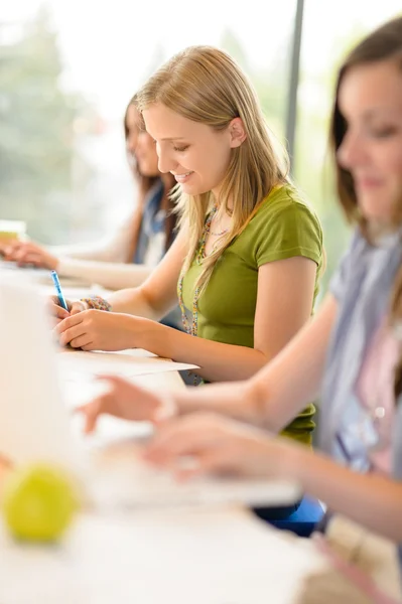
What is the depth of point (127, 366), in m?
3.03
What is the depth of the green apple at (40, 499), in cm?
211.4
